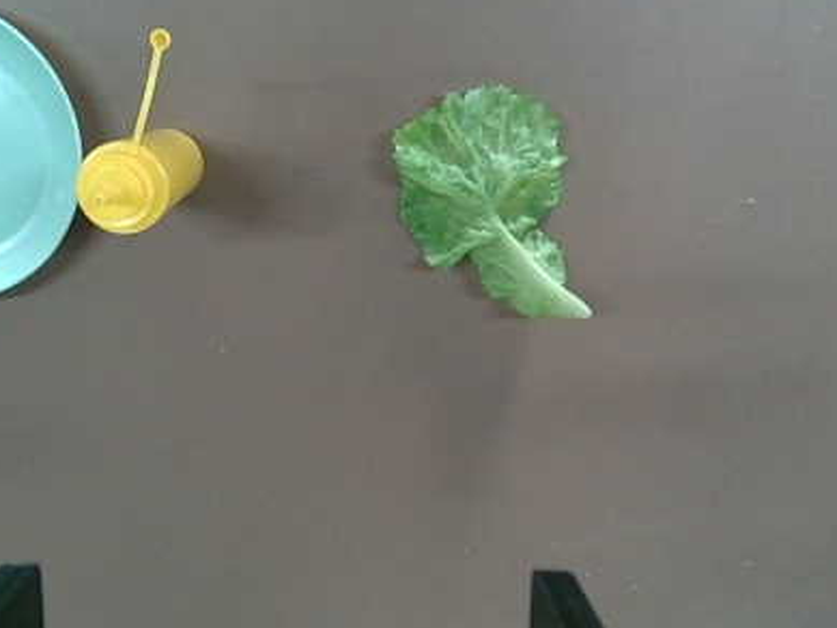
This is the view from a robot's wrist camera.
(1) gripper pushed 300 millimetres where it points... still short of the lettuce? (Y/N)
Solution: Y
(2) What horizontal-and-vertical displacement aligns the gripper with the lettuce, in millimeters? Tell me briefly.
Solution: Just 101 millimetres right and 101 millimetres up.
